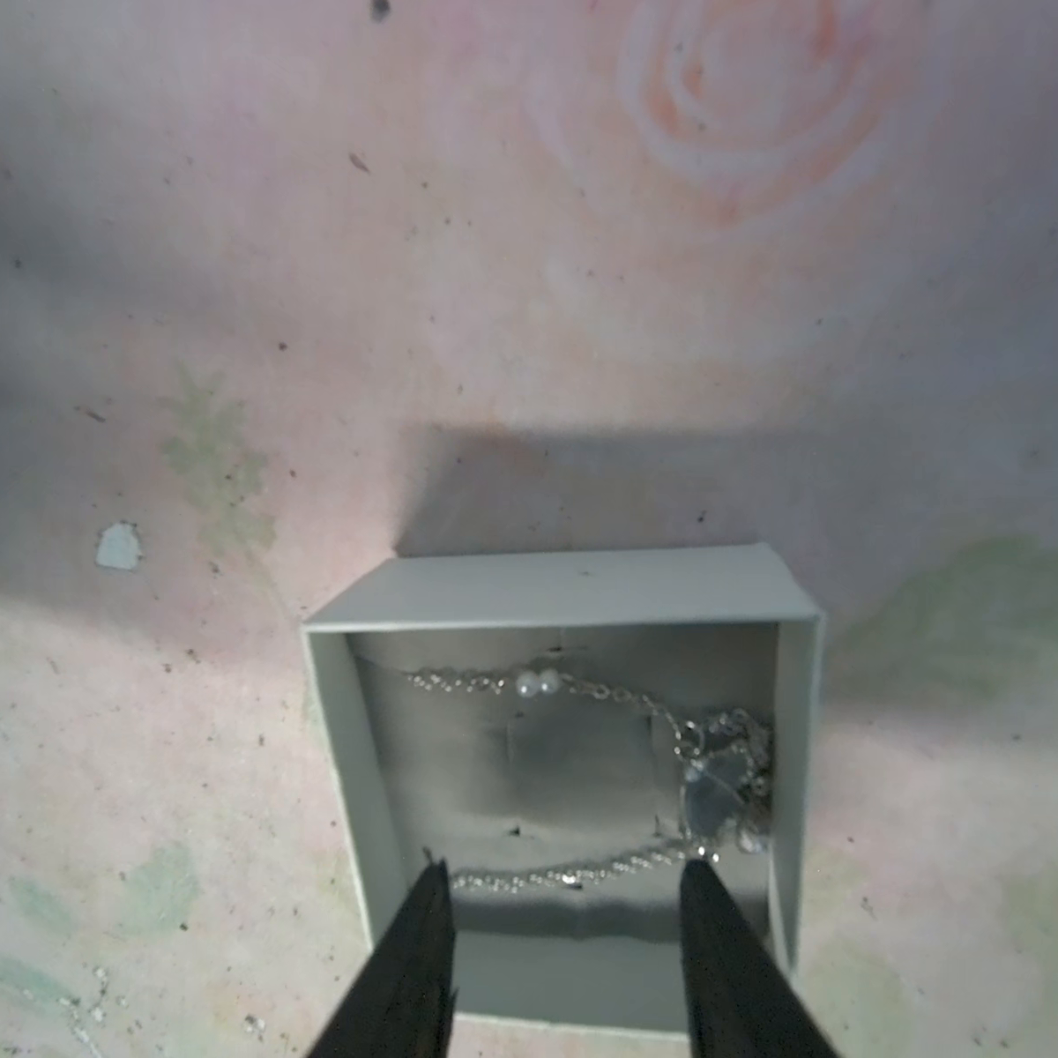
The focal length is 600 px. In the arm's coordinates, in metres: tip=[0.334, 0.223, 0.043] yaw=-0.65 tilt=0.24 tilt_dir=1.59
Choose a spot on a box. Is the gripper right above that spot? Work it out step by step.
Box: pixel (488, 780)
Going straight down, the gripper lands at: (577, 774)
Offset right in the image ≈ -0.019 m
Offset up in the image ≈ -0.003 m
Image right, in the arm's axes = (cos(yaw), sin(yaw)) = (cos(-0.65), sin(-0.65)) = (0.796, -0.605)
Image up, in the arm's axes = (-sin(yaw), cos(yaw)) = (0.605, 0.796)
Move = offset right × image right + offset up × image up = -0.019 × (0.796, -0.605) + (-0.003) × (0.605, 0.796) = (-0.017, 0.009) m
Target = tip + move = (0.334, 0.223) + (-0.017, 0.009) = (0.317, 0.232) m
Length of the move = √((-0.017)² + 0.009²) = 0.019 m
Lined up (within 0.02 m)? 0.019 < 0.02, so yes
